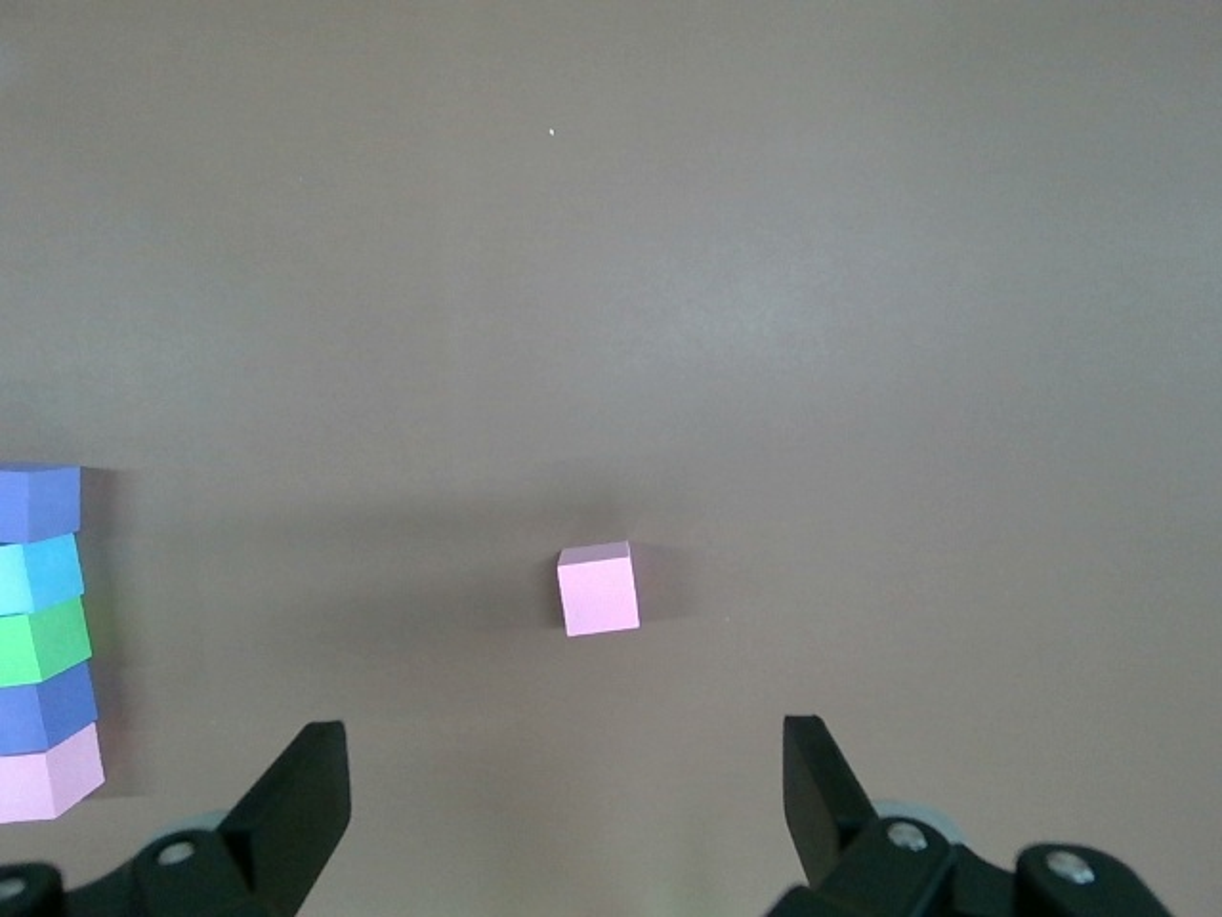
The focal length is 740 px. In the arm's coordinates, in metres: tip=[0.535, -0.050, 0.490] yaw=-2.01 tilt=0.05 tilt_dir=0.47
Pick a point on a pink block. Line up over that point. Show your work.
Pink block: pixel (596, 574)
Going straight down, the gripper lands at: (620, 481)
Gap right in the picture: about -0.018 m
Gap up in the picture: about -0.069 m
Picture right, in the arm's axes = (cos(yaw), sin(yaw)) = (cos(-2.01), sin(-2.01)) = (-0.425, -0.905)
Picture up, in the arm's axes = (-sin(yaw), cos(yaw)) = (0.905, -0.425)
Move = gap right * picture right + gap up * picture up = -0.018 * (-0.425, -0.905) + (-0.069) * (0.905, -0.425) = (-0.055, 0.046) m
Goal = tip + move = (0.535, -0.050) + (-0.055, 0.046) = (0.480, -0.004) m
Distance to move = sqrt((-0.055)^2 + 0.046^2) = 0.072 m
Lined up before moving (within 0.02 m)? 0.072 >= 0.02, so no
